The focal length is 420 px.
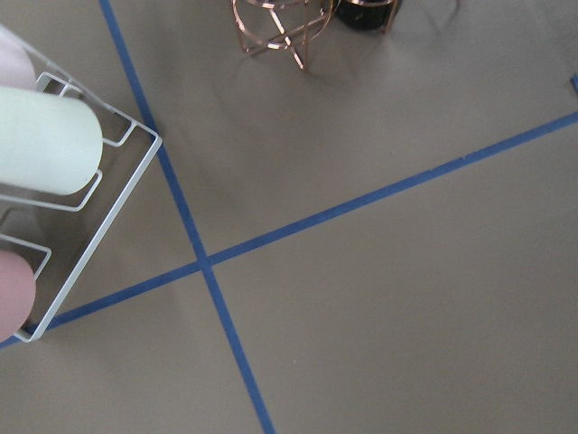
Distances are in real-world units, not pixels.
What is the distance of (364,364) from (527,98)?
0.983 feet

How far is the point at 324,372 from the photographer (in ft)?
1.25

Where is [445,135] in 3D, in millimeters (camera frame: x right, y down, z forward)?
(150, -81, 404)

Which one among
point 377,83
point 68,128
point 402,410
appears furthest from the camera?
point 377,83

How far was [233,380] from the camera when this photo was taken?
0.38 metres

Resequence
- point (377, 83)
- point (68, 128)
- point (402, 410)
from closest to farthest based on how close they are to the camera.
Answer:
point (68, 128) → point (402, 410) → point (377, 83)

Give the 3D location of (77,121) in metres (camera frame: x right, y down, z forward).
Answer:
(-0.153, -0.070, 0.302)

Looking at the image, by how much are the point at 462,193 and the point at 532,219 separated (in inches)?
2.71

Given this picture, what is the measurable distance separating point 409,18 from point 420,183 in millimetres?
167

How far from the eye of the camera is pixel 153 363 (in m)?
0.38

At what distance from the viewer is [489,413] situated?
0.38 metres

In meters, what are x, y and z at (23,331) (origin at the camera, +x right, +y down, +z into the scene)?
(-0.244, 0.102, 0.383)

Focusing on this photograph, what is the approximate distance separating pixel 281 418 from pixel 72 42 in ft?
1.36

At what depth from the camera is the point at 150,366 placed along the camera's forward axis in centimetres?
38.4

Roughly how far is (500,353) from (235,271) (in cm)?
25.4

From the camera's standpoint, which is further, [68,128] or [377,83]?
[377,83]

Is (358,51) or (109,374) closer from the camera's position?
(109,374)

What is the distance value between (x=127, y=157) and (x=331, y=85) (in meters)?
0.21

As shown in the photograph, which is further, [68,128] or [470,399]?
[470,399]

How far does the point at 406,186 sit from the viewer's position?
1.309 feet

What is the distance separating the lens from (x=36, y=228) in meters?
0.40

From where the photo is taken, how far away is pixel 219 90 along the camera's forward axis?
0.41m

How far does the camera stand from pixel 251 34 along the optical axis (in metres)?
0.41
